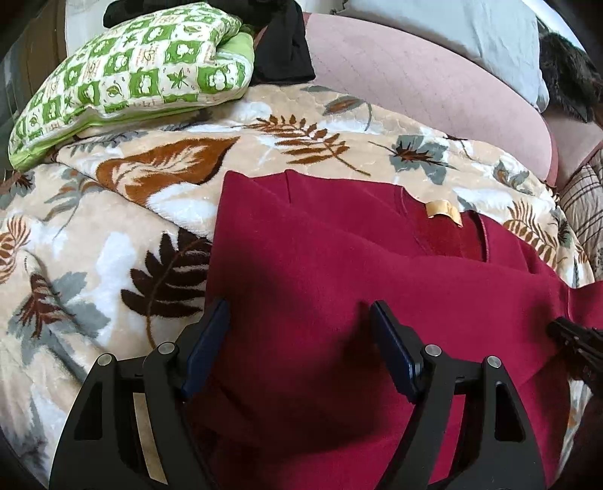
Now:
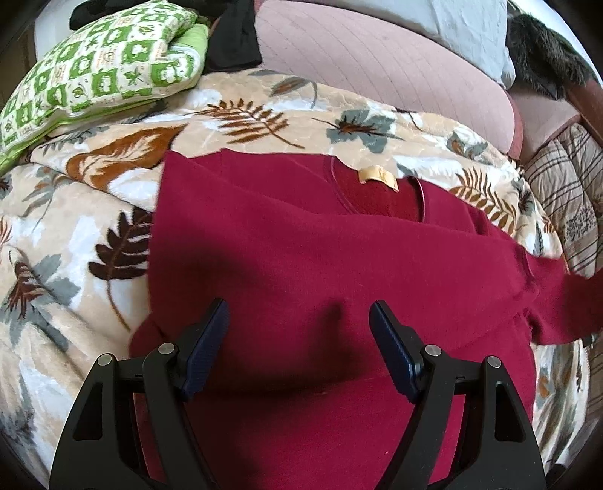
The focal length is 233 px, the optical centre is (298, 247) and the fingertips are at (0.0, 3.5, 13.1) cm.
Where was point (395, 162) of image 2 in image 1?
[456, 195]
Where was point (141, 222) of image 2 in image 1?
[190, 249]
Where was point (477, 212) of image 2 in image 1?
[529, 248]
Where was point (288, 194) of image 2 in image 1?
[365, 229]
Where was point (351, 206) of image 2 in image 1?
[425, 245]
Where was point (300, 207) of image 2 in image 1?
[378, 243]
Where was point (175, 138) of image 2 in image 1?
[226, 152]
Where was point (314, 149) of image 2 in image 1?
[381, 177]
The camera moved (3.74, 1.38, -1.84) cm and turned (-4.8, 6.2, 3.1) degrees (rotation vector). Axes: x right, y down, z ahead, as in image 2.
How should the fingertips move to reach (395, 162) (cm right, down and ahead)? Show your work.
Match in image 1: (456, 195)
Lens distortion: too large to triangulate
Depth by eye ≈ 25.0 cm
Right of the camera ≈ 11.7 cm
Down from the camera ≈ -10.3 cm
From the fingertips = (right, down, depth) - fingertips = (11.7, -10.3, 25.0) - (0.0, 3.5, 13.1) = (11.7, -13.8, 11.9) cm
If I closed now, would that point be between the fingertips? no
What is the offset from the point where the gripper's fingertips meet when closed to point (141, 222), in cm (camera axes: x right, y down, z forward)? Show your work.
Match in image 1: (190, 249)
Lens distortion: too large to triangulate
Depth by eye ≈ 15.7 cm
Right of the camera ≈ -12.8 cm
Down from the camera ≈ -2.0 cm
From the fingertips = (right, down, depth) - fingertips = (-12.8, -2.0, 15.7) - (0.0, 3.5, 13.1) = (-12.8, -5.5, 2.6) cm
If I closed now, would that point be between the fingertips? no
